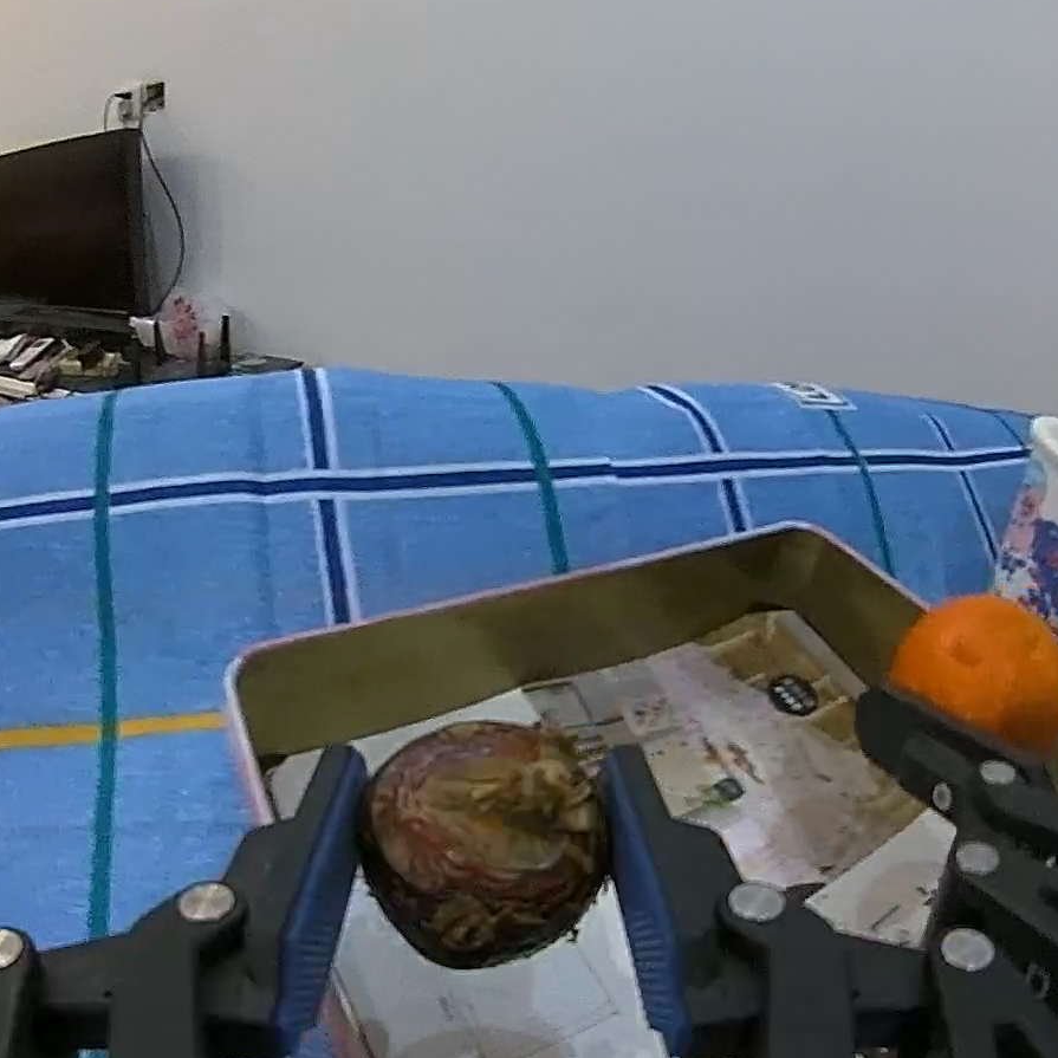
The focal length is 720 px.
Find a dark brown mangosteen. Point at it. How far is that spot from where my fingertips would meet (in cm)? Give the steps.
Where the fingertips would meet: pixel (481, 772), depth ~ 13.1 cm
Dark brown mangosteen: pixel (486, 858), depth ~ 9.7 cm
Forward = object depth - fingertip depth = 9.7 - 13.1 = -3.4 cm
Right of the fingertips ~ 0.1 cm
Down from the fingertips ~ 0.4 cm
Distance = sqrt(forward**2 + right**2 + down**2) = sqrt((-3.4)**2 + 0.1**2 + 0.4**2) = 3.4 cm
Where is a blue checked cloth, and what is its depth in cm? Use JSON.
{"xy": [31, 604], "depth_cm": 20.6}
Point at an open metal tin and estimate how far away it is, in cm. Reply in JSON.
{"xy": [504, 622], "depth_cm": 19.9}
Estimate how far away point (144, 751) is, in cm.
19.1
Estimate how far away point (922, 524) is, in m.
0.294
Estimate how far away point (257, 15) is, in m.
1.084
